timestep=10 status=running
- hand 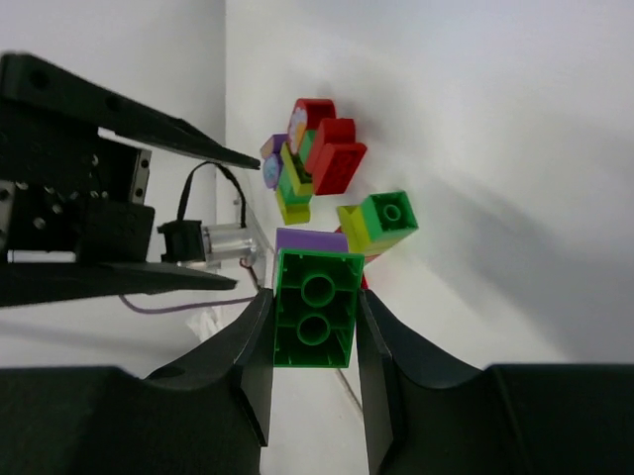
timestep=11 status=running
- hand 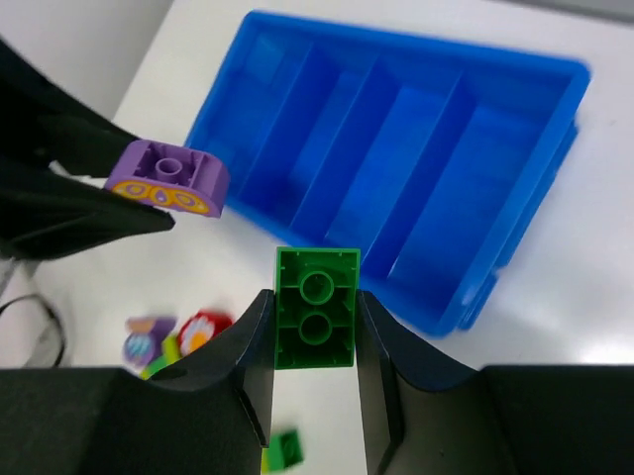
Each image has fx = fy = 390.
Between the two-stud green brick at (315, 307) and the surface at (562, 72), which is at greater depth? surface at (562, 72)
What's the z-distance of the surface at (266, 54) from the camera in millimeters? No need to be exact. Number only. 442
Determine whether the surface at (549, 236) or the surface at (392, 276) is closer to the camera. surface at (549, 236)
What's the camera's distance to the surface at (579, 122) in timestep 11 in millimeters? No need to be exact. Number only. 307
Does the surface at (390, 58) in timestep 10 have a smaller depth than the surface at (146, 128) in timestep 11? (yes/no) yes
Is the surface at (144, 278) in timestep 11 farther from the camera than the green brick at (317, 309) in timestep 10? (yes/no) yes
